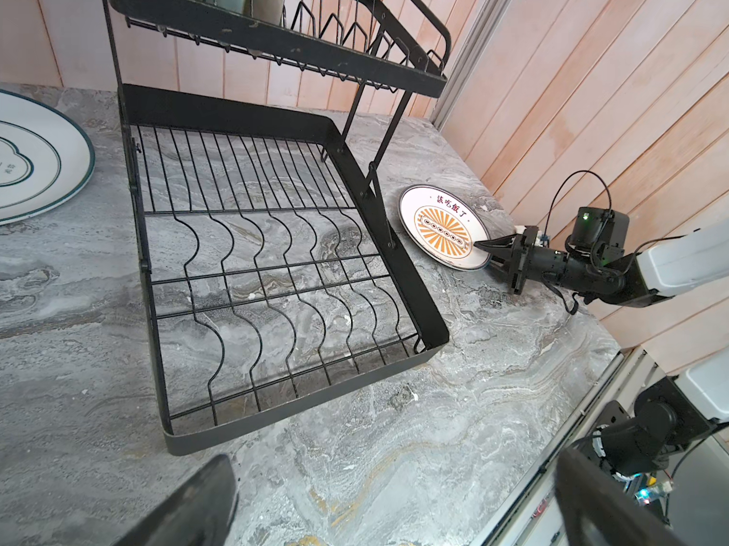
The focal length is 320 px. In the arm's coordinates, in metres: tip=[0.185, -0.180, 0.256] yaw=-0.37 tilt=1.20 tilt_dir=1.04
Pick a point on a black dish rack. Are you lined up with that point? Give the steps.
Black dish rack: pixel (292, 310)
Spot straight below the gripper: (274, 543)
Gap right in the picture ≈ -0.026 m (as if seen from straight overhead; perspective puts the point's pixel right of the landing spot)
Gap up in the picture ≈ 0.212 m
Picture right, in the arm's axes = (cos(yaw), sin(yaw)) = (cos(-0.37), sin(-0.37)) = (0.932, -0.362)
Picture up, in the arm's axes = (-sin(yaw), cos(yaw)) = (0.362, 0.932)
Move = gap right · picture right + gap up · picture up = -0.026 · (0.932, -0.362) + 0.212 · (0.362, 0.932) = (0.053, 0.207) m
Target = tip + move = (0.185, -0.180) + (0.053, 0.207) = (0.238, 0.027) m
Length of the move = √(0.053² + 0.207²) = 0.214 m
Lined up (within 0.02 m)? 0.214 ≥ 0.02, so no
